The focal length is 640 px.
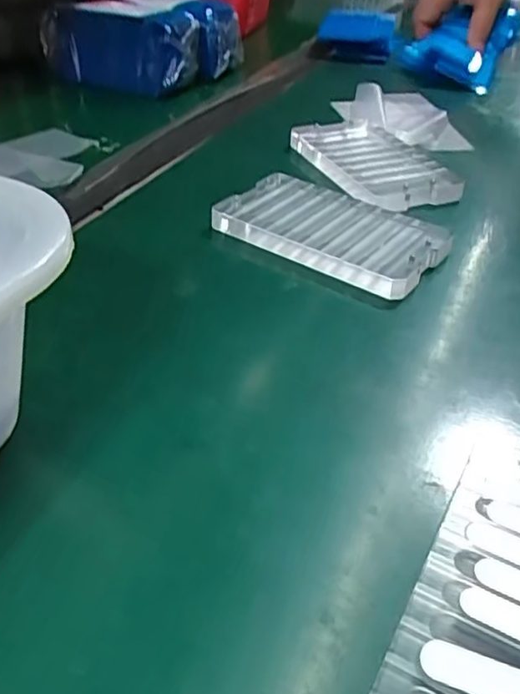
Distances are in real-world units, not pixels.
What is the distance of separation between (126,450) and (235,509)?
0.160 ft

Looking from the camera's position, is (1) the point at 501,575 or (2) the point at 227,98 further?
(2) the point at 227,98

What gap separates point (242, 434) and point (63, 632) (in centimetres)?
9.5

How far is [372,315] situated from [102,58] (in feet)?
1.292

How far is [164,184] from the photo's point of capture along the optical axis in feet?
1.394

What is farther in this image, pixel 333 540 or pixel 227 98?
pixel 227 98

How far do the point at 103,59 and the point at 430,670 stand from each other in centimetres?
55.1

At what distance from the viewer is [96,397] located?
25.7 centimetres

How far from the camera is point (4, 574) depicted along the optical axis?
0.640ft

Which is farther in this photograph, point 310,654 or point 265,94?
point 265,94

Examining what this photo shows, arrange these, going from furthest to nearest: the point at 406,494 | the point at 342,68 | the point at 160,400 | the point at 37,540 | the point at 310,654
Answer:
the point at 342,68 > the point at 160,400 > the point at 406,494 > the point at 37,540 > the point at 310,654

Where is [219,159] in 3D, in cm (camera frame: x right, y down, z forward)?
(-2.9, -13.6, 47.1)

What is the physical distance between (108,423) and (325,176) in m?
0.254

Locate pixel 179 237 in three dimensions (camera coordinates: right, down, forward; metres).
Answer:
(-0.046, -0.062, 0.365)

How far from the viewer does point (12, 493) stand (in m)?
0.215

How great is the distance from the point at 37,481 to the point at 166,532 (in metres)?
0.048

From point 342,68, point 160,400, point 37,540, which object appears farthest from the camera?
point 342,68

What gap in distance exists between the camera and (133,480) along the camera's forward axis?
22.8 centimetres

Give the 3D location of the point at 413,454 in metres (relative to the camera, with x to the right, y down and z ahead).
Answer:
(0.058, 0.041, 0.242)

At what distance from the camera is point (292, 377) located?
0.279 meters

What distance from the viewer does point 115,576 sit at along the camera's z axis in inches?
7.81

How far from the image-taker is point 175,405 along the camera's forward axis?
0.262 metres

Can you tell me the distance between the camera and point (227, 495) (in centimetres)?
22.5
